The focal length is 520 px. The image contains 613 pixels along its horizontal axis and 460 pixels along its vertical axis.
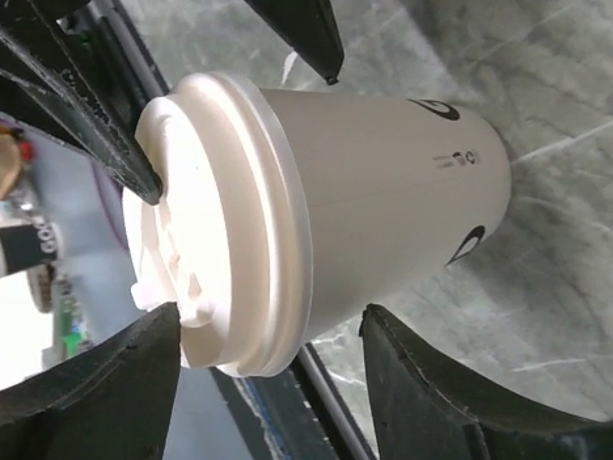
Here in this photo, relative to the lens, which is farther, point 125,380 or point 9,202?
point 9,202

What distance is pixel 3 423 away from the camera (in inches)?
2.41

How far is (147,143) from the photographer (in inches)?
6.12

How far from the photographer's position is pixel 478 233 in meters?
0.186

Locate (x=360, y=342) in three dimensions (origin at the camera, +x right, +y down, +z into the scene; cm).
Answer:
(3.0, 6.2, 28.3)

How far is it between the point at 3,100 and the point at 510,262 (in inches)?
7.45

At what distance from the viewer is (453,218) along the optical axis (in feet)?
0.547

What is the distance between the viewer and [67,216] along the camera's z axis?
75.7 cm

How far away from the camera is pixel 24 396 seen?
79 mm

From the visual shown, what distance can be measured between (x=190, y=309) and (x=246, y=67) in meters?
0.210

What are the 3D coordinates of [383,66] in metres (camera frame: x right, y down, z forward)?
(0.034, -0.073, 0.234)

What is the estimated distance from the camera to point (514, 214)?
0.646ft

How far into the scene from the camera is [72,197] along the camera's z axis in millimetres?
711

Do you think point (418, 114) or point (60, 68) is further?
point (418, 114)

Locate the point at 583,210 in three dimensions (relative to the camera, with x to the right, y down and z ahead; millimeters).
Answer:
(94, -7, 177)

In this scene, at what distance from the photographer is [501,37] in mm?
188

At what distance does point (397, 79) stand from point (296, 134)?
0.379 ft

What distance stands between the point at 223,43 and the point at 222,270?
0.814ft

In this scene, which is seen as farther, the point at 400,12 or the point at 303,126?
the point at 400,12

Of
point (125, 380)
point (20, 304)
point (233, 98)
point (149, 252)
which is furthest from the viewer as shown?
point (20, 304)

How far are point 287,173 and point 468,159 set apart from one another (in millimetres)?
80

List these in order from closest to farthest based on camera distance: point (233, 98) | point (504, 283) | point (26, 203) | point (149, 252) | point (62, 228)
point (233, 98) < point (149, 252) < point (504, 283) < point (62, 228) < point (26, 203)

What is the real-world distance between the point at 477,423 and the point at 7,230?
86.1 cm
